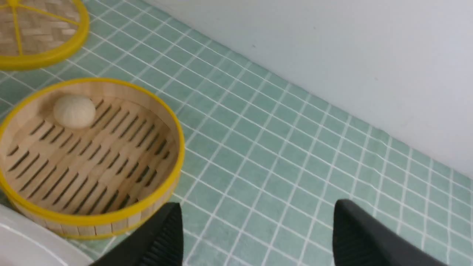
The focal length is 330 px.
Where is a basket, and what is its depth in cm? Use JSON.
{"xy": [92, 218], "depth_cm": 37.8}
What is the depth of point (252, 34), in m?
0.657
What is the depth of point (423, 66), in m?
0.564
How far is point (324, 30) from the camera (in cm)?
58.8
